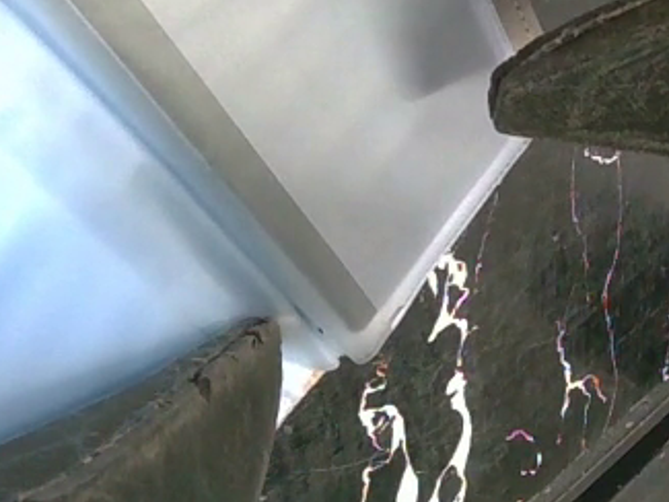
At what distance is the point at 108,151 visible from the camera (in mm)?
122

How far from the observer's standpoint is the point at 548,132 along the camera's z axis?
14.0 cm

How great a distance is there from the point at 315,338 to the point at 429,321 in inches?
1.40

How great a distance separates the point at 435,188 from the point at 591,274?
8.3 centimetres

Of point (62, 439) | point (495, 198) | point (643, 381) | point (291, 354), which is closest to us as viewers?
point (62, 439)

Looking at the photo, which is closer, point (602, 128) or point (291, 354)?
point (602, 128)

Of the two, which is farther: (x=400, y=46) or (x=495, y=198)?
(x=495, y=198)

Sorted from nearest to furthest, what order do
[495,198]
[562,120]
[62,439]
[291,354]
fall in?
[62,439] → [562,120] → [291,354] → [495,198]

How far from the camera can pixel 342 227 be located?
0.490 feet

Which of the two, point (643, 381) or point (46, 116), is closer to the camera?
point (46, 116)

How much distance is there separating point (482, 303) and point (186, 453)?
0.100 meters

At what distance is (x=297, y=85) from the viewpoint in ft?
0.442

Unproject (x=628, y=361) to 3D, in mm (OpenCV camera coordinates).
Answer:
(88, 33, 257)

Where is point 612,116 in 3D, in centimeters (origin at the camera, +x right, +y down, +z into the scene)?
(4.4, -2.1, 13.5)

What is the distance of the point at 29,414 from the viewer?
0.408ft

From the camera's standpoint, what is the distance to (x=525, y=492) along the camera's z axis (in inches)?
9.39

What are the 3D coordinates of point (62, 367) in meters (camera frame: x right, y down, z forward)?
(-0.035, 0.015, 0.126)

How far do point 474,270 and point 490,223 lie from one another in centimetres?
1.1

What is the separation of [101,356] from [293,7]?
2.20 inches

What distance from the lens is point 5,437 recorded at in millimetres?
123

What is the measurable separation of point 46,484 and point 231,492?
0.164 ft

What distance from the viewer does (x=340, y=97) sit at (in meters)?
0.140

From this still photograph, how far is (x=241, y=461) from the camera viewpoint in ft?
0.450
